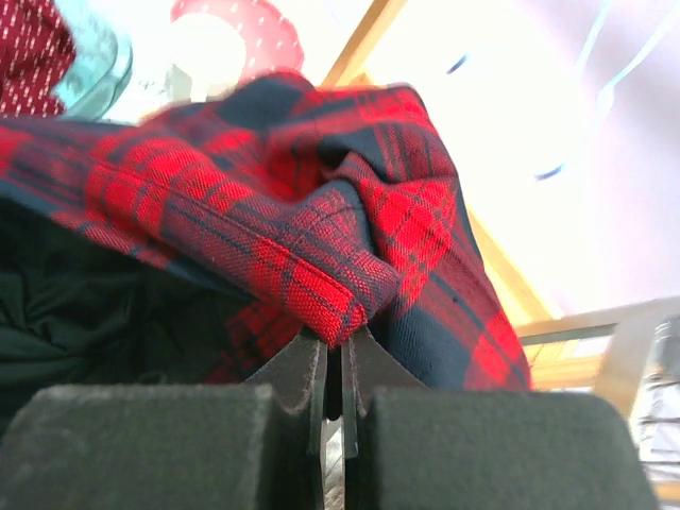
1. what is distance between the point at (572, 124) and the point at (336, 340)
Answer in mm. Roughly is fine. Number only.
594
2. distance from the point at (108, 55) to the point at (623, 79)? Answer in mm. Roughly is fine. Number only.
612
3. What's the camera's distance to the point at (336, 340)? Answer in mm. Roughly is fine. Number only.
104
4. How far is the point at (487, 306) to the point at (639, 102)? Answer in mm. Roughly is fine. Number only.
514
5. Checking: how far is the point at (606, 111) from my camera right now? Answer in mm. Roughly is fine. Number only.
527
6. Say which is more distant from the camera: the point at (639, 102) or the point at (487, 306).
point at (639, 102)
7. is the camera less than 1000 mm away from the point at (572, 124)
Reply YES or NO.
YES.
